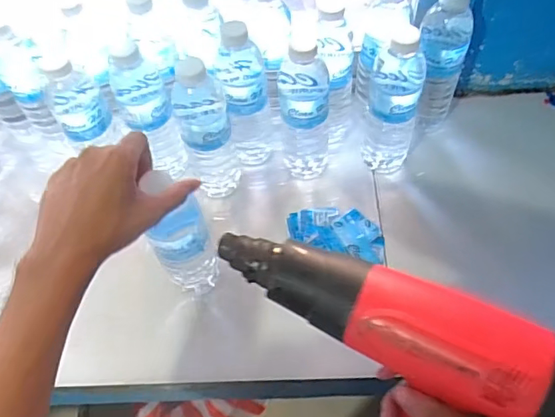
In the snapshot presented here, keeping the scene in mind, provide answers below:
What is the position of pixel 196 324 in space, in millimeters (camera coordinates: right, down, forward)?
(-95, 136, 611)

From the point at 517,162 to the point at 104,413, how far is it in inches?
44.35

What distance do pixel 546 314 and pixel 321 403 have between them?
2.810ft

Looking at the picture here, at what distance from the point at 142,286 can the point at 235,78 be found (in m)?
0.28

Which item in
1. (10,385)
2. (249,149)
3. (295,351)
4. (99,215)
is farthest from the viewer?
(249,149)

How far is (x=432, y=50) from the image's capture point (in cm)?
62.4

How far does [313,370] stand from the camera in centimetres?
55.1

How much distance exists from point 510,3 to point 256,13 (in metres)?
0.32

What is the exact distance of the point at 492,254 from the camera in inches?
25.70

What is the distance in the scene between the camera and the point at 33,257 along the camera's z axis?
1.232ft

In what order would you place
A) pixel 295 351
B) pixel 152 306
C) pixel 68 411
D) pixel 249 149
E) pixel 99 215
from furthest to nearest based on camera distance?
pixel 68 411, pixel 249 149, pixel 152 306, pixel 295 351, pixel 99 215

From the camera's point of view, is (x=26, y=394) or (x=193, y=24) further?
(x=193, y=24)

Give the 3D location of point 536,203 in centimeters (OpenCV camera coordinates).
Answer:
(34.8, -0.7, 69.9)

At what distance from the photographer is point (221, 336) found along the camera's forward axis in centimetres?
59.2

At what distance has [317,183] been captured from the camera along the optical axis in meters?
0.71

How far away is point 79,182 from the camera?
399 millimetres

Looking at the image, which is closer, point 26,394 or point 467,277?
point 26,394

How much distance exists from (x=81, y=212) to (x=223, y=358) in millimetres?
265

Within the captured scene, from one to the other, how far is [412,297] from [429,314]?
0.69 inches

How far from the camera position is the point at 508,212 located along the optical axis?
680 millimetres

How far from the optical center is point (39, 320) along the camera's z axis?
0.36 m

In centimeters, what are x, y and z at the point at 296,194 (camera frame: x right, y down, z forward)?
(2.6, -1.9, 70.1)

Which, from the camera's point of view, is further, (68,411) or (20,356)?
(68,411)
